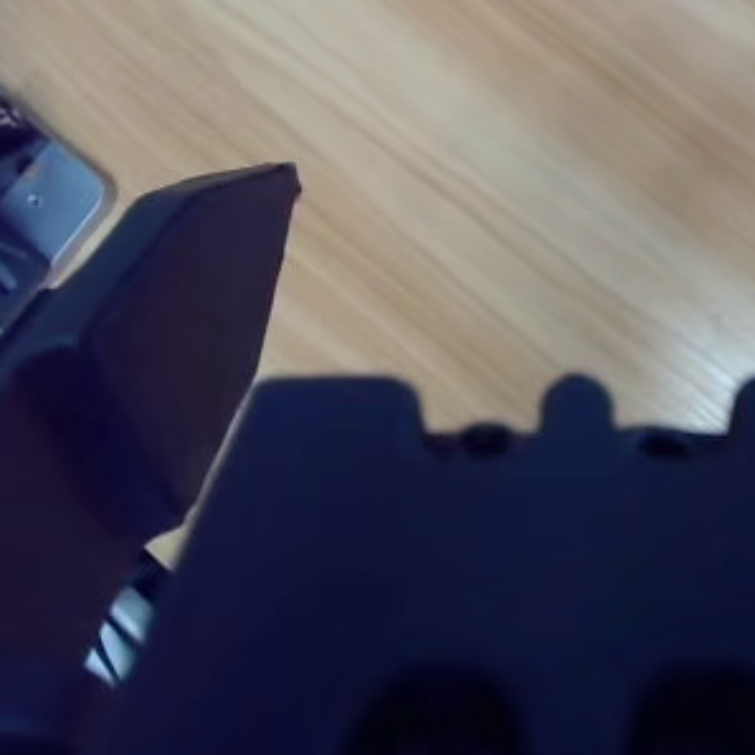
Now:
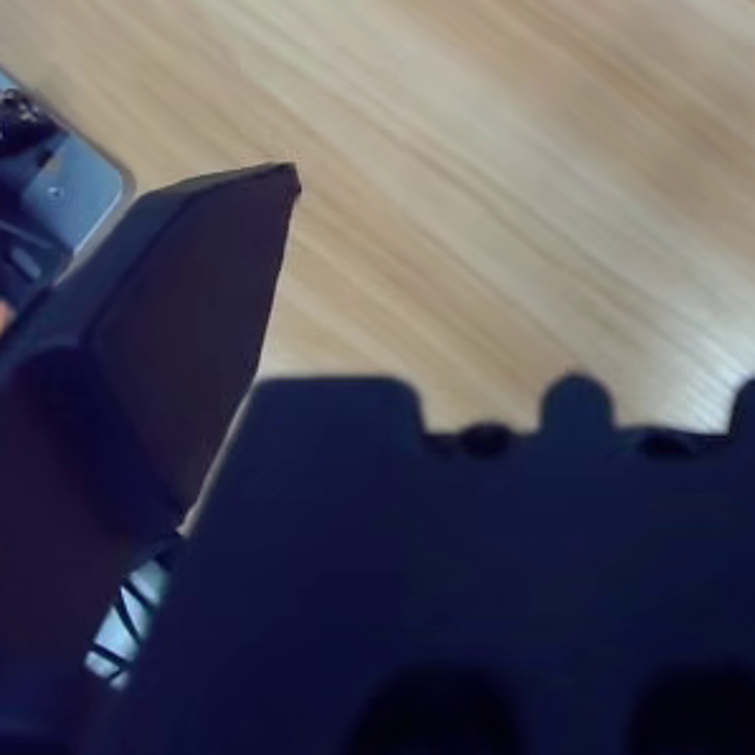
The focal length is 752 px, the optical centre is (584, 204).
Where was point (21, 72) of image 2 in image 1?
[1, 74]
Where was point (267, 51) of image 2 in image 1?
[257, 57]
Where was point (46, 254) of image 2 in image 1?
[22, 265]
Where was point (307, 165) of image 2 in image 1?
[304, 170]
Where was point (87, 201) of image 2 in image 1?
[66, 210]
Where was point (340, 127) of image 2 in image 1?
[332, 137]
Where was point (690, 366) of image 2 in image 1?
[687, 387]
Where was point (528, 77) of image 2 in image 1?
[528, 88]
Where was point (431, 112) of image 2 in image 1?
[427, 123]
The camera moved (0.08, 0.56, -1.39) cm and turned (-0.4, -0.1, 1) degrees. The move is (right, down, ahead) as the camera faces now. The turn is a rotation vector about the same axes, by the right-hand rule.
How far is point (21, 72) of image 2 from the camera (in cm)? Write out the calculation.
Match in image 1: (1, 74)
Lens distortion: small
With the camera's turn undone = (1, 74) rotated by (0.4, 0.1, -1) degrees = (0, 79)
Disparity in x = 0 - 21 = -21 px
Pixels from centre = 0 - 584 = -584 px
Depth = (focal length * move right - pixels from centre * move ahead) / disparity = (752 * 0.08 - (-584) * (-1.39)) / (-21) = (60.16 - 811.76) / (-21) = -751.6 / (-21) = 35.8 cm
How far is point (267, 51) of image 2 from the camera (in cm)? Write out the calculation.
Match in image 1: (257, 57)
Lens distortion: small
With the camera's turn undone = (257, 57) rotated by (0.4, 0.1, -1) degrees = (256, 57)
Disparity in x = 256 - 267 = -11 px
Pixels from centre = 256 - 584 = -328 px
Depth = (focal length * move right - pixels from centre * move ahead) / disparity = (752 * 0.08 - (-328) * (-1.39)) / (-11) = (60.16 - 455.92) / (-11) = -395.76 / (-11) = 36.0 cm
